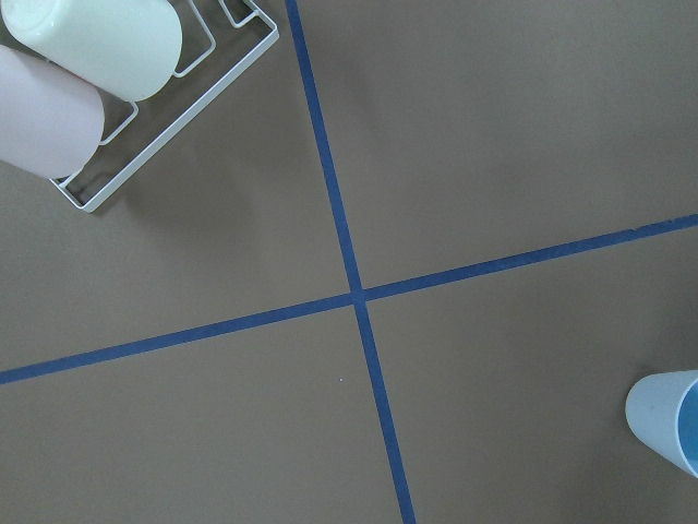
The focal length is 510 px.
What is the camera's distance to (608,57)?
43.5 centimetres

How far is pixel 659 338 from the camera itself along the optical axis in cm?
40.7

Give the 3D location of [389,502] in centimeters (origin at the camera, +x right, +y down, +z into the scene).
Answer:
(3.2, 18.6, 39.6)

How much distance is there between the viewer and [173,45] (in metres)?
0.340

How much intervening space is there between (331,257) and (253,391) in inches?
4.93

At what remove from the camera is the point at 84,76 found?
324 mm

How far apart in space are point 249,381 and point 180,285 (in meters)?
0.098

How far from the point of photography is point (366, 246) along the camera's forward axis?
1.379ft

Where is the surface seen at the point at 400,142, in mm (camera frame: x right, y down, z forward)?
(43, -104, 430)

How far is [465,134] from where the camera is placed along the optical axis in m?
0.430

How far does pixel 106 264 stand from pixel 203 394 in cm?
13.6

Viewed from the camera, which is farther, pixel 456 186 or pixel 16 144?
pixel 456 186

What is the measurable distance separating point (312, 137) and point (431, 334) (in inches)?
7.61

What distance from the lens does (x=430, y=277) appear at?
1.364 feet

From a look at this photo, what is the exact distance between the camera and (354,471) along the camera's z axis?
1.311ft

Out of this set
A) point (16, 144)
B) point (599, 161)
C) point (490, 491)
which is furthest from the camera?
point (599, 161)

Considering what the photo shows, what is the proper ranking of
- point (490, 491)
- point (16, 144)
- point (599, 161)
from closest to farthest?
point (16, 144), point (490, 491), point (599, 161)

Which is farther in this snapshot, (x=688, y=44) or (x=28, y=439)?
(x=688, y=44)

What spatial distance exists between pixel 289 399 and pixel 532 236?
0.783ft

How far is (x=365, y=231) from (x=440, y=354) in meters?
0.116

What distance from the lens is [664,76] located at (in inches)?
17.02

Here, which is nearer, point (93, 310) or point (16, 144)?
point (16, 144)

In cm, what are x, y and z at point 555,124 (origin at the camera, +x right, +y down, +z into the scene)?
(17.4, -11.8, 42.9)
